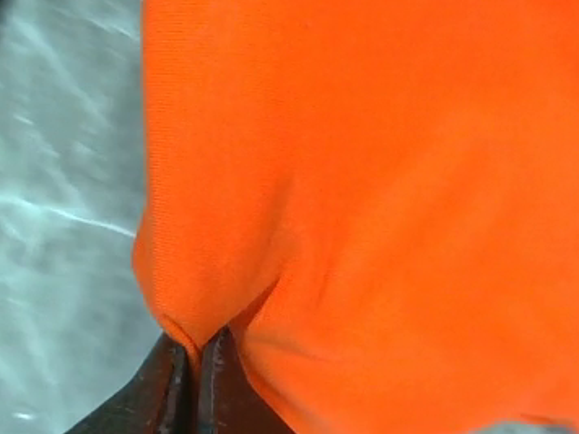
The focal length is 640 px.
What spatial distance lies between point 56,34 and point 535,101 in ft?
0.554

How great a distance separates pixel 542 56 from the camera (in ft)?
0.662

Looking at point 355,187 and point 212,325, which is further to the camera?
point 355,187

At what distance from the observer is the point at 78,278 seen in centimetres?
24.5

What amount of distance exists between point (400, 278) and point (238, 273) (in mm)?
81

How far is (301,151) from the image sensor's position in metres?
0.189

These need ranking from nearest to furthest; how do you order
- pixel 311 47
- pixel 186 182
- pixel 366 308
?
pixel 186 182, pixel 311 47, pixel 366 308

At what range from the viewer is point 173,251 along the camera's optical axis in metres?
0.128

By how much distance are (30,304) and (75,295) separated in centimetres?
2.1

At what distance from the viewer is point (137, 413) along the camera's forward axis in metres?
0.090

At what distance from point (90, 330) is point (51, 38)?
114 millimetres

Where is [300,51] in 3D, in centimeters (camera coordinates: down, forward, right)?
(-4.6, 18.3, 0.2)

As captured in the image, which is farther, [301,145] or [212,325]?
[301,145]

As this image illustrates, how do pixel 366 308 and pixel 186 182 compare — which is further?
pixel 366 308

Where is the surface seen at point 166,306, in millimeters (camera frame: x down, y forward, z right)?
(18, 129, -25)

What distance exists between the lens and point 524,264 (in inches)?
8.05

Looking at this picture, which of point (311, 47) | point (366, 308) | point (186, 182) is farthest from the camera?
point (366, 308)

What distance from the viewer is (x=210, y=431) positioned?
0.278 ft

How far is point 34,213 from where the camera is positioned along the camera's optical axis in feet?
0.805

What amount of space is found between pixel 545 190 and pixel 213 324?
119 millimetres

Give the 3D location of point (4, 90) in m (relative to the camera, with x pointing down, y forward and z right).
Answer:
(-0.050, 0.243, -0.111)

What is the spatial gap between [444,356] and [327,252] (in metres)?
0.050

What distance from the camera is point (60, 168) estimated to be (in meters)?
0.242
